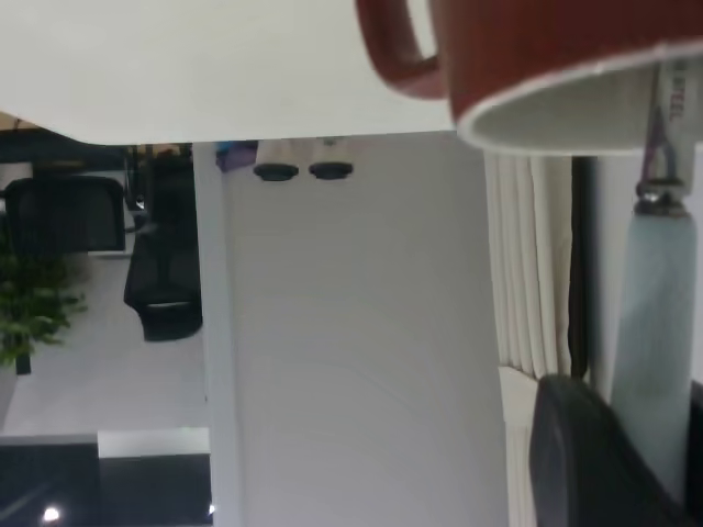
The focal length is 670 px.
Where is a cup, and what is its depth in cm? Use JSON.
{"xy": [538, 107], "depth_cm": 12.7}
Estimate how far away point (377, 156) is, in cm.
139.3
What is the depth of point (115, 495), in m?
4.704
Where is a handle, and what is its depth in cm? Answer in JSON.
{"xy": [411, 74], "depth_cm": 15.6}
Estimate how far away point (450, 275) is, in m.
1.386
